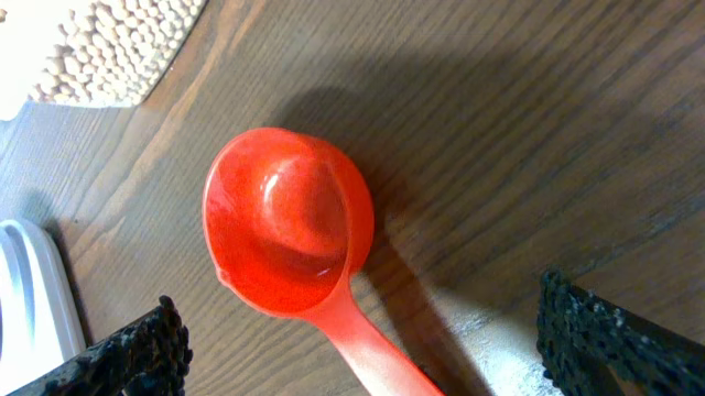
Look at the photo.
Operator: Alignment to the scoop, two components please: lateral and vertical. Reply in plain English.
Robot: Slide 2.5 cm to the left and 0.2 cm up.
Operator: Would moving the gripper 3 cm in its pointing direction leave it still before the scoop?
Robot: Yes
